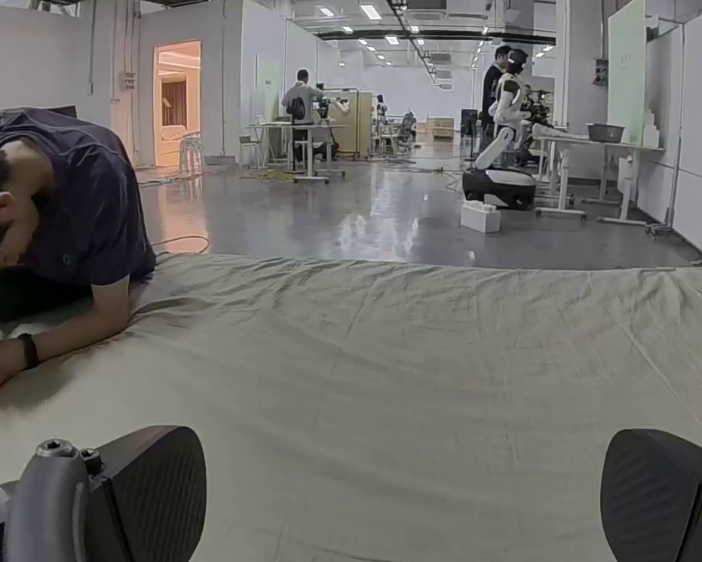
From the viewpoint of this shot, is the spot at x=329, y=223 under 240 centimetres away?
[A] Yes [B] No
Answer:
B
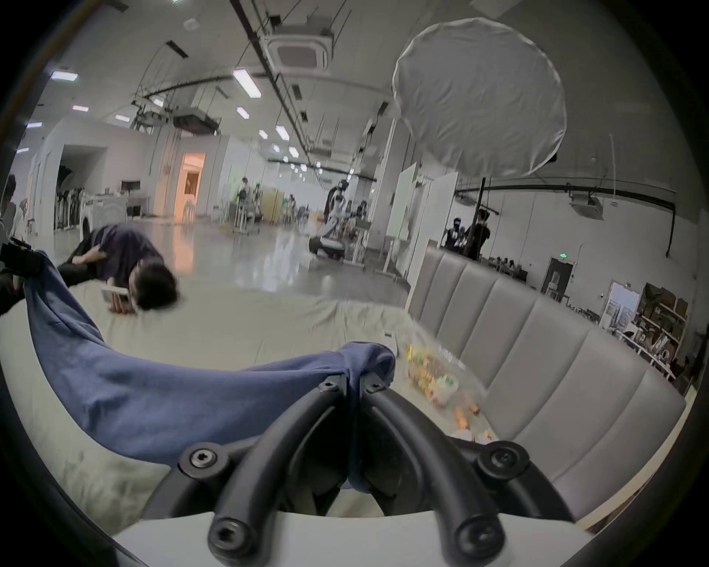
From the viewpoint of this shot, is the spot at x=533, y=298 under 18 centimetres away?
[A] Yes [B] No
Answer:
B
